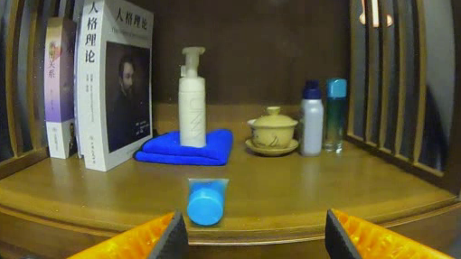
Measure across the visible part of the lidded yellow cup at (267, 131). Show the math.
True size ≈ 7.2 cm
Edges: (250, 131), (295, 131)
Size in the image = 295 − 250 = 45 px
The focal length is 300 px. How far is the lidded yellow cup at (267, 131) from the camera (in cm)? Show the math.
Distance = focal length × true size ÷ size in the image = 300 × 7.2 ÷ 45 = 48.0 cm
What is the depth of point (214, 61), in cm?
57.8
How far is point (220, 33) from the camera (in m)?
0.575
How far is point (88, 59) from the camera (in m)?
0.344
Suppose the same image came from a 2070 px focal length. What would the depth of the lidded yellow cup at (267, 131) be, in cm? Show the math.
Distance = focal length × true size ÷ size in the image = 2070 × 7.2 ÷ 45 = 331.2 cm
